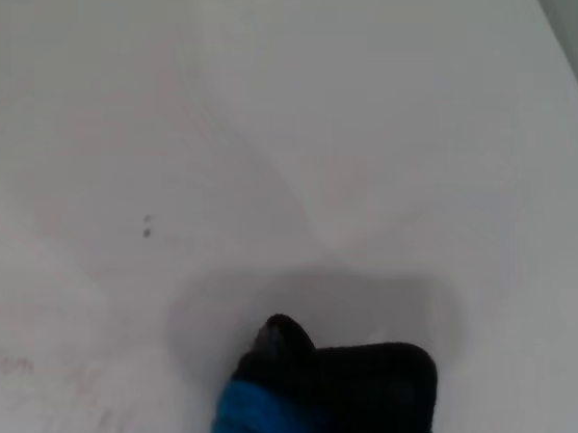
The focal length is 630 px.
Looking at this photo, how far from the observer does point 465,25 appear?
0.923ft

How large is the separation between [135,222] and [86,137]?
0.104 feet

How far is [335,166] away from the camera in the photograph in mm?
248

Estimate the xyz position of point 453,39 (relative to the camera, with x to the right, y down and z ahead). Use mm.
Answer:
(73, -78, 277)

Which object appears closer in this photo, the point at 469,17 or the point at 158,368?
the point at 158,368

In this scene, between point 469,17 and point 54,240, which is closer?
point 54,240

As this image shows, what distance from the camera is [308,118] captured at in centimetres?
24.7

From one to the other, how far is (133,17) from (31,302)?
0.341ft

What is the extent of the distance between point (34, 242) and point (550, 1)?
27.8cm

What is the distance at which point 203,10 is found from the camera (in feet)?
0.775

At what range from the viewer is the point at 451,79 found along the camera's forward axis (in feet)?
0.897

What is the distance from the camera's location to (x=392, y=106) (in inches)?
10.30

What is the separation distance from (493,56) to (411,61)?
0.147ft

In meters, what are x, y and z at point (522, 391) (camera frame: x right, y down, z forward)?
(0.098, 0.074, 0.265)

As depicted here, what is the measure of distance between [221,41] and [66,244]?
0.311 feet

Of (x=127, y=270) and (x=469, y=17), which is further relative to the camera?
(x=469, y=17)

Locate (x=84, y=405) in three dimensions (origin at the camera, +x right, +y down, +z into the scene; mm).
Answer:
(-60, 56, 191)

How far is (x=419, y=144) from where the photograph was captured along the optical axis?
0.865 feet

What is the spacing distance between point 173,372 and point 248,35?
5.00 inches

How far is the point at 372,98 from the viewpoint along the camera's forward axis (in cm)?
25.9

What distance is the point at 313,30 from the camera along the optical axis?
0.827 feet
